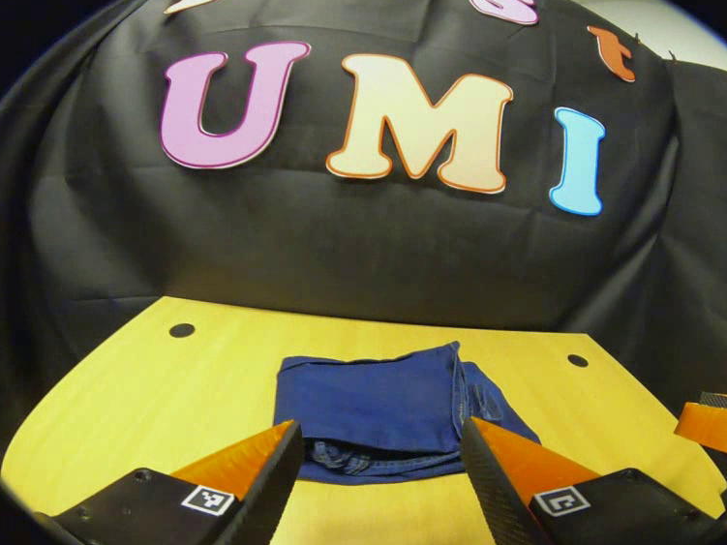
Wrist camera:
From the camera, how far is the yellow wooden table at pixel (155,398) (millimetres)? Somewhere near 341 millimetres.
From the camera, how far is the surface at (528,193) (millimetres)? Somewhere near 510 millimetres.
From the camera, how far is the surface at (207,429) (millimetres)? Somewhere near 312 millimetres.
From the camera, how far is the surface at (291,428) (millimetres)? Somewhere near 135 millimetres.
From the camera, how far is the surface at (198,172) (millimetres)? Somewhere near 518 millimetres.
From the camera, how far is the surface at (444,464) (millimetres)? Somewhere near 272 millimetres.
